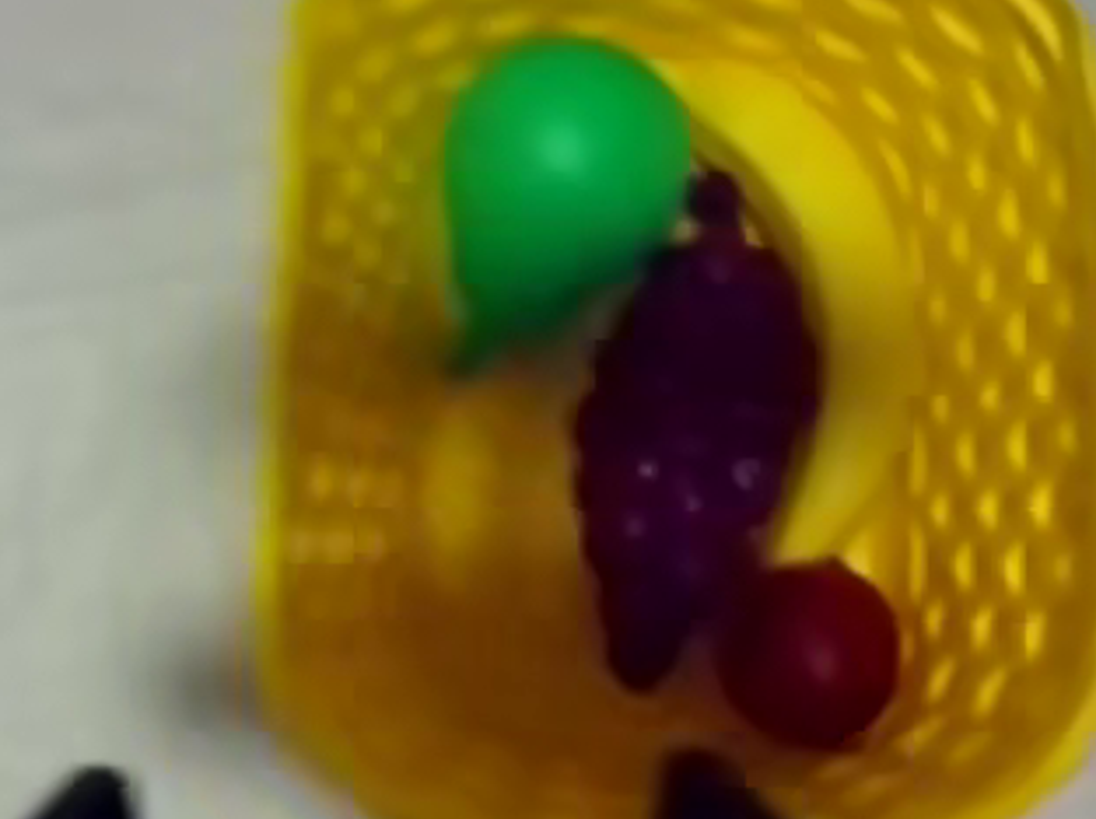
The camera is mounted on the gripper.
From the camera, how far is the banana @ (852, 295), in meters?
Approximately 0.33 meters.
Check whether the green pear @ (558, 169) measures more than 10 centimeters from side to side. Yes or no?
No.
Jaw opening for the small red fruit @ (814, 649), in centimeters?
Approximately 4 centimeters.
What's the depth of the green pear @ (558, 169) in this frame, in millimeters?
Approximately 302 millimeters.
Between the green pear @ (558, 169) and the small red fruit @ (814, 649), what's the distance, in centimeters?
Approximately 13 centimeters.
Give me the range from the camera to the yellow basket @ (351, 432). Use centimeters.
Approximately 30 centimeters.
